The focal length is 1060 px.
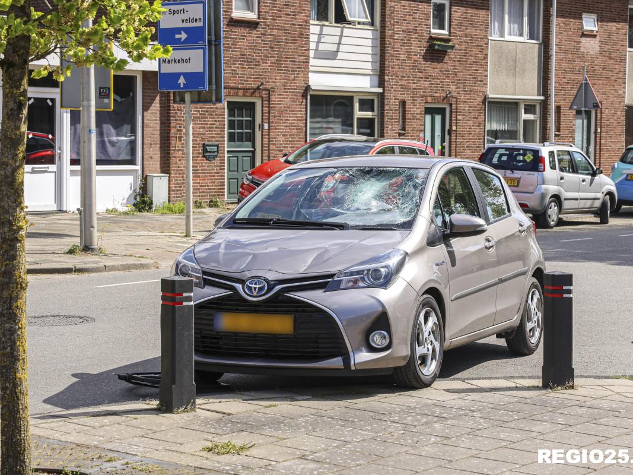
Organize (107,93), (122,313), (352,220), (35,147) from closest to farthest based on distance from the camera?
(352,220), (122,313), (107,93), (35,147)

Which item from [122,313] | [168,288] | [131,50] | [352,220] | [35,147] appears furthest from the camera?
[35,147]

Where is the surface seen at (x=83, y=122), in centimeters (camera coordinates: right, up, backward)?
(-341, 169, -1550)

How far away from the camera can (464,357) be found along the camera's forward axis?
8886 millimetres

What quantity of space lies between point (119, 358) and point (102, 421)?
2363 mm

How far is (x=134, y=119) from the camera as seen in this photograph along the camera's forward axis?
22655 millimetres

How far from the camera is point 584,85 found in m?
27.0

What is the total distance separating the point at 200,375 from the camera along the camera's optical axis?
24.5 feet

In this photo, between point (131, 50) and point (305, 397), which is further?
point (305, 397)

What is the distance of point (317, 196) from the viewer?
8047 mm

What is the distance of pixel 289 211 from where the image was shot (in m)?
7.96

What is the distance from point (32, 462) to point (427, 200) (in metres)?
3.69

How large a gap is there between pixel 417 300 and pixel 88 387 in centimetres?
238

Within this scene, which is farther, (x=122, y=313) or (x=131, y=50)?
(x=122, y=313)

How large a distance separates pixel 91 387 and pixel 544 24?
2664 cm

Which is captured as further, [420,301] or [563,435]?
[420,301]

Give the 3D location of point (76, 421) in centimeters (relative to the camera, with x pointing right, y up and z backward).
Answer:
(-138, -106, -608)

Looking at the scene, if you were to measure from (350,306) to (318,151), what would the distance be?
12.9 meters

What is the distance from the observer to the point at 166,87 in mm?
17916

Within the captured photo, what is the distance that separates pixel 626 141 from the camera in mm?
34776

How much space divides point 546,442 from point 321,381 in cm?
218

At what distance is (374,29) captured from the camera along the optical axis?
27167 mm

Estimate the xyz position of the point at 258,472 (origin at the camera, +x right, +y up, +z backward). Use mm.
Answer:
(-280, -1133, -5107)
